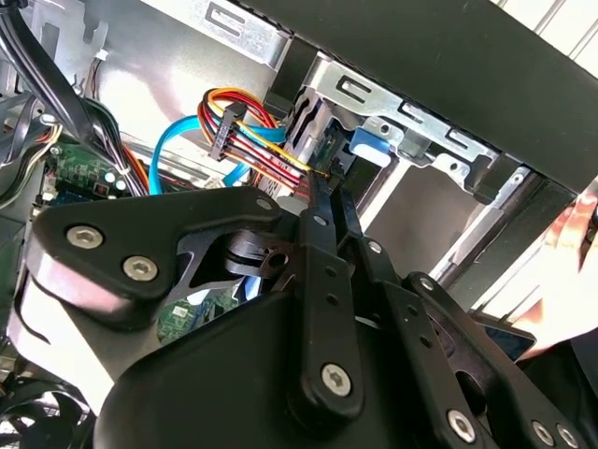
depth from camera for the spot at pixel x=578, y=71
12.6 centimeters
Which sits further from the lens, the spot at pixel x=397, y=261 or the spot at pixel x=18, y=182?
the spot at pixel x=18, y=182
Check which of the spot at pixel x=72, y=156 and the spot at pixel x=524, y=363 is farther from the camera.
the spot at pixel x=524, y=363
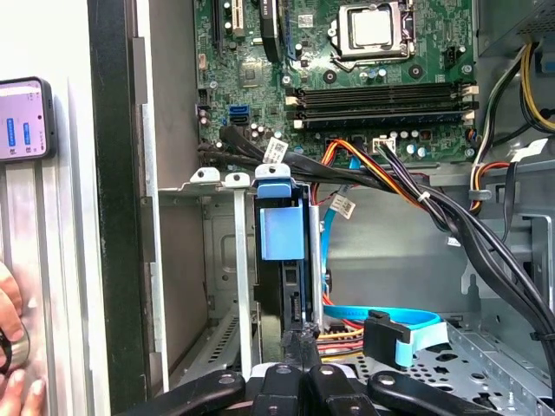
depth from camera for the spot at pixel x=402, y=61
30.1 centimeters
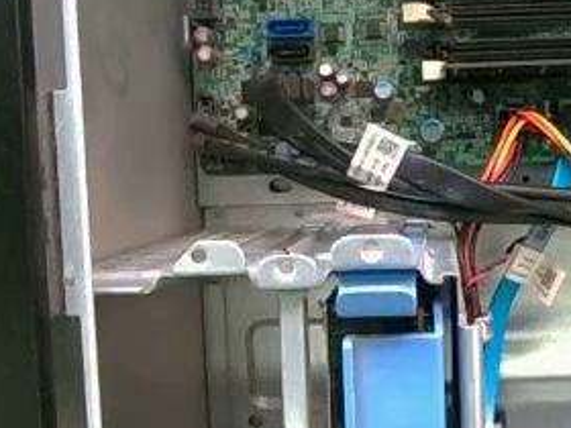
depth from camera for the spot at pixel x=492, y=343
26.1 centimeters
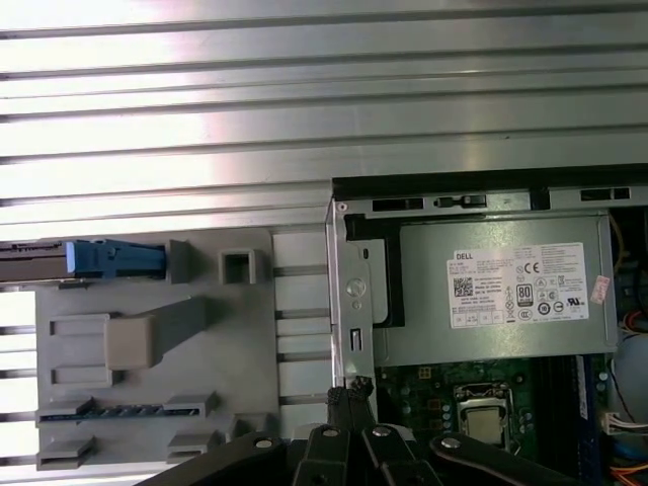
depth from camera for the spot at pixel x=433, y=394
35.3 centimeters
